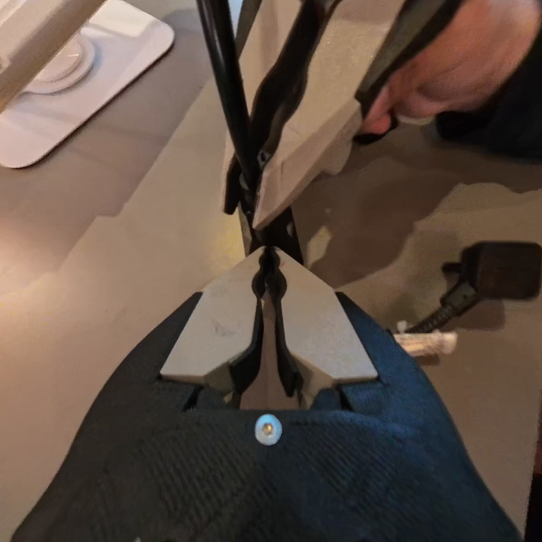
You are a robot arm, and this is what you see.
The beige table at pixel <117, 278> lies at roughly 18 cm from the camera.
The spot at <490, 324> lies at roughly 16 cm from the camera.
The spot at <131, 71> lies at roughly 24 cm from the camera.
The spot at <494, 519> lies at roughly 4 cm from the camera.
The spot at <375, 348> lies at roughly 7 cm from the camera.
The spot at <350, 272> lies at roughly 17 cm from the camera.
